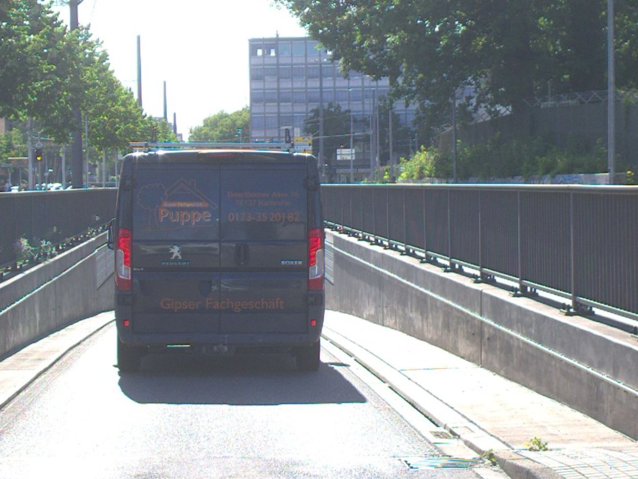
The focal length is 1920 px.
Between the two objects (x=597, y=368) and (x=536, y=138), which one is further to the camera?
(x=536, y=138)

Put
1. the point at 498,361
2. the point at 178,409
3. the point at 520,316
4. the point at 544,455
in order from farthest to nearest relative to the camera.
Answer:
the point at 498,361, the point at 520,316, the point at 178,409, the point at 544,455

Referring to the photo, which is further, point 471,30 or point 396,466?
point 471,30

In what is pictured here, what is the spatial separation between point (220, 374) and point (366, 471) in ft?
25.5

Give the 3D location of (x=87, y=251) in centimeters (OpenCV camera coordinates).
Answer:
(-386, 20, 3200)

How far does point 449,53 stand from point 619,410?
185 ft

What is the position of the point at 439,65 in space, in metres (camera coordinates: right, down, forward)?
(4.32, -6.19, 69.05)

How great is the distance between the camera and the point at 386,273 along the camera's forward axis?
101ft

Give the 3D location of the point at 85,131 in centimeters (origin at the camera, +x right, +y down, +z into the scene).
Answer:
(-648, -297, 5309)

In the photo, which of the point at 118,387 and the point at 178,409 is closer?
the point at 178,409

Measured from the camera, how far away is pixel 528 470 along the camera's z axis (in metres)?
10.9

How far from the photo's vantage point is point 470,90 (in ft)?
226

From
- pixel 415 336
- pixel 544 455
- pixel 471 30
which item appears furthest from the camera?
pixel 471 30

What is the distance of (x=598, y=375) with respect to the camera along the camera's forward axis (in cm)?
1360

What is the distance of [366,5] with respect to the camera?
78.8 meters

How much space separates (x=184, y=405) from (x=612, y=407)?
381cm

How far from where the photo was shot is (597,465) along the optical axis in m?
10.8

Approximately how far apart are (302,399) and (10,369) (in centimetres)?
412

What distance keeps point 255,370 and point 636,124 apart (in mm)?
34673

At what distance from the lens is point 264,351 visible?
1791cm

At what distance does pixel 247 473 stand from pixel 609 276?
4.19m

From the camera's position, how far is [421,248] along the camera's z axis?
90.5ft

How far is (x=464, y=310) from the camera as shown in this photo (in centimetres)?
2121
